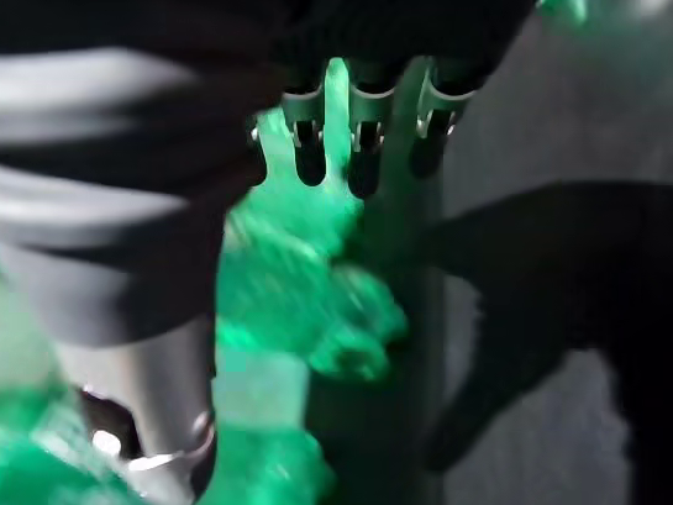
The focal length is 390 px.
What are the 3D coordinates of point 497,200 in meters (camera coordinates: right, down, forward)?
(0.089, -0.028, 0.227)

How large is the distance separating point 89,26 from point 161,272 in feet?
0.098

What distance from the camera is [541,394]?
0.196 metres

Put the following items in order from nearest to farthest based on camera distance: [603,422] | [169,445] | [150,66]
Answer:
[150,66]
[169,445]
[603,422]

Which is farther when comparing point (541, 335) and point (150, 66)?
point (541, 335)

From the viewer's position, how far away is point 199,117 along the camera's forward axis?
4.7 cm

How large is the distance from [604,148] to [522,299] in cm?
8.4

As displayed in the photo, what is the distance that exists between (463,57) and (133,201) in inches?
2.93

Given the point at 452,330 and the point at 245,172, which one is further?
the point at 452,330

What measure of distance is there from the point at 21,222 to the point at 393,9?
66mm

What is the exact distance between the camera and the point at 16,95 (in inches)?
1.51

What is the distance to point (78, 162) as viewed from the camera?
43 mm

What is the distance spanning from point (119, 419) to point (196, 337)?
0.067ft

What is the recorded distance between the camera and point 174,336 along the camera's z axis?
61 mm

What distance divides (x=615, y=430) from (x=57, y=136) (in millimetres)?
226

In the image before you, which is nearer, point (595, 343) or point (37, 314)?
point (37, 314)

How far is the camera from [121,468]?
71 mm

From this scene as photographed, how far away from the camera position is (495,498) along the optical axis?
0.194 metres

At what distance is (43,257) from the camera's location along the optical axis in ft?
0.159

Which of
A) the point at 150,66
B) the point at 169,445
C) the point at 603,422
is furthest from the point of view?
the point at 603,422

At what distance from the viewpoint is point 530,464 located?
0.191 meters

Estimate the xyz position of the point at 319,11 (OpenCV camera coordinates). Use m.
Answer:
(-0.003, -0.038, 0.064)

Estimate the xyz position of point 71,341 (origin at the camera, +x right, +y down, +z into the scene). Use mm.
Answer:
(-41, 14, 57)
